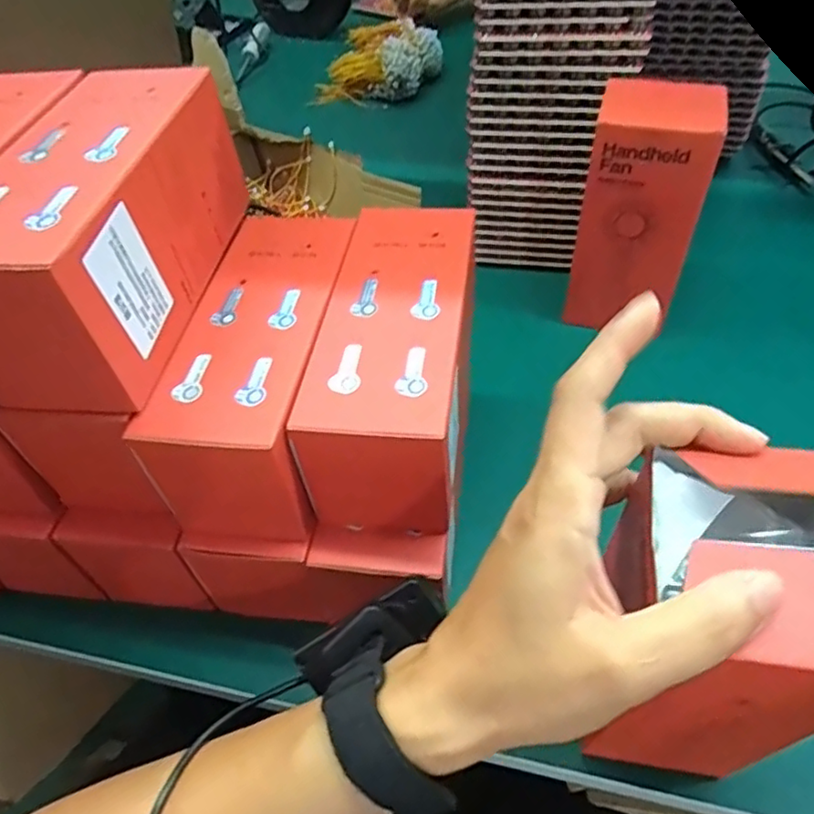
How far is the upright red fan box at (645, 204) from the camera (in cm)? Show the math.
Endpoints: (648, 78), (601, 327)
True size ~ 20.2 cm
Size in pixels = sqrt((648 - 601)**2 + (327 - 78)**2) = 253 px
Focal length ~ 620 px
Distance from the camera = focal length * true size / size in pixels = 620 * 20.2 / 253 = 49.5 cm
